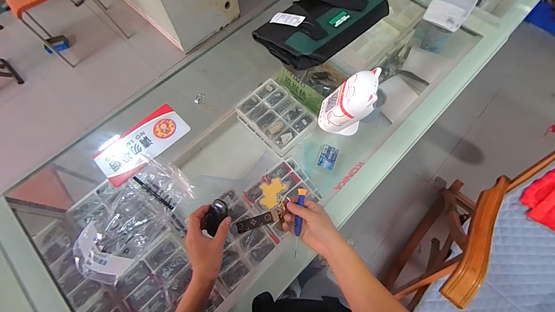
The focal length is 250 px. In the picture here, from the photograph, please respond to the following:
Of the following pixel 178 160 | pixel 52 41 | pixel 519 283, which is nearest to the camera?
pixel 178 160

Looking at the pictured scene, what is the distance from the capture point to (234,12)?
184.6 centimetres

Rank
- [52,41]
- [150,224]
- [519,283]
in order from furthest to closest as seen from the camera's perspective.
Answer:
[52,41] → [519,283] → [150,224]

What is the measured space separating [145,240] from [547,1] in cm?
271.6

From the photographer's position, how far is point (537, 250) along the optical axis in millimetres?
908

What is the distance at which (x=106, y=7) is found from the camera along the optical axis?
187.4 cm

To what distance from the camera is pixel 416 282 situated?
91.4 cm

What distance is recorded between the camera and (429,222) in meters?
1.280

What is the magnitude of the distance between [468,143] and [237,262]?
58.43 inches

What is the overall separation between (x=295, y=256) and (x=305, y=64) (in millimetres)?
434

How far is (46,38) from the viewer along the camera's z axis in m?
1.658

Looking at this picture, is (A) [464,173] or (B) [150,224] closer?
(B) [150,224]

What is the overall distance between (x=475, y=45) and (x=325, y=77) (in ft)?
1.406

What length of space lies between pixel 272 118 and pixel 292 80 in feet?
0.491

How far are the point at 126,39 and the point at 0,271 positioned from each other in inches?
70.92

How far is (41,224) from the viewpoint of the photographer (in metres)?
0.633

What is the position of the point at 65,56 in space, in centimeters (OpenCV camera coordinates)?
(-145.6, -68.6, 171.9)

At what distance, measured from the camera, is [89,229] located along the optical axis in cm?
45.9

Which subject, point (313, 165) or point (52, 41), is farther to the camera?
point (52, 41)

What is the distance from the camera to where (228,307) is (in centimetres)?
44.7

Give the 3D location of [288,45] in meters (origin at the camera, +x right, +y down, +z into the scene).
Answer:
(0.027, -0.263, 0.590)

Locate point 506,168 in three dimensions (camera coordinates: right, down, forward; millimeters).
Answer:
(1204, 63, 1283)

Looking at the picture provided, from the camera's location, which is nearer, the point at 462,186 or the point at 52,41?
the point at 462,186
